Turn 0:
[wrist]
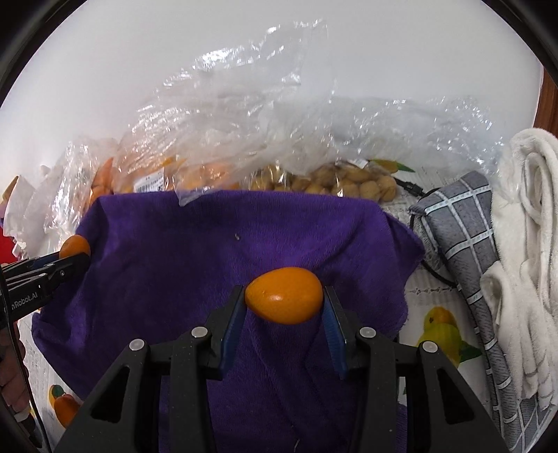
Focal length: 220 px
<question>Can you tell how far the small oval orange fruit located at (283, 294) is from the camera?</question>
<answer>10.3 centimetres</answer>
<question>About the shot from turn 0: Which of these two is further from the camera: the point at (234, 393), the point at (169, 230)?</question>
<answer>the point at (169, 230)</answer>
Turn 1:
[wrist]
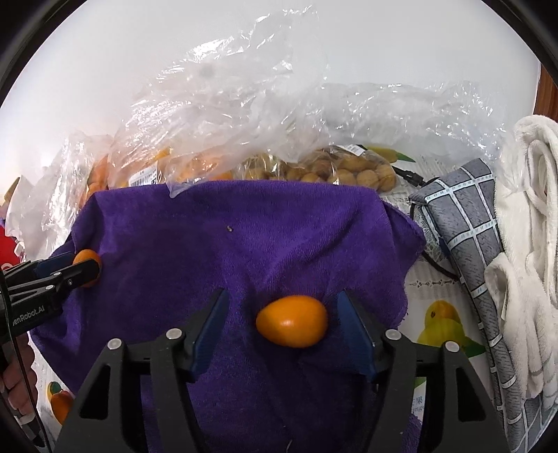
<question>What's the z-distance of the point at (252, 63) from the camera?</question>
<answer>14.8 centimetres</answer>
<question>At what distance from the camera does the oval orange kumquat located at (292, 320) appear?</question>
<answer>10.7 centimetres</answer>
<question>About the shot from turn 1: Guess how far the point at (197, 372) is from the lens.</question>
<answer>6.0 centimetres</answer>
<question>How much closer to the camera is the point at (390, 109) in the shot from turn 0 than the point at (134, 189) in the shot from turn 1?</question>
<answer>5.8 centimetres</answer>
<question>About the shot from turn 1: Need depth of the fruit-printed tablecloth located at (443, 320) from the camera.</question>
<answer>12.0 centimetres</answer>
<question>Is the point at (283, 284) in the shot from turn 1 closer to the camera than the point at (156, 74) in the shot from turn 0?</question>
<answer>yes</answer>
